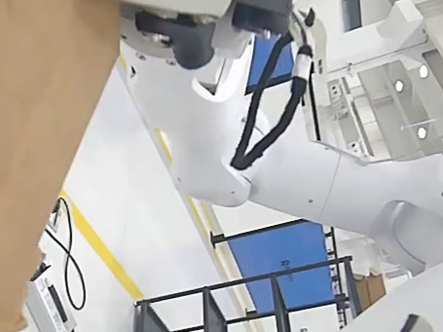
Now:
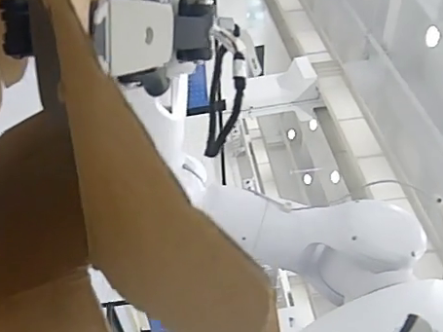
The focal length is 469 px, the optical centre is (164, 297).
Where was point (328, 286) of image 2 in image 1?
[406, 251]
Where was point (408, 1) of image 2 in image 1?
out of view
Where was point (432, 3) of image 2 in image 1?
out of view
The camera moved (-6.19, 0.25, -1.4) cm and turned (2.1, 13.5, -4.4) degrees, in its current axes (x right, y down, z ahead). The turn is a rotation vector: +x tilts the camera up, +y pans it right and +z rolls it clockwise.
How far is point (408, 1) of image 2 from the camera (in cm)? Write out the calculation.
In image 1: out of view, so can't triangulate
Depth ≈ 474.1 cm
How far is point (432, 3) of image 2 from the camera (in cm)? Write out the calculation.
In image 1: out of view, so can't triangulate
Depth ≈ 447.5 cm
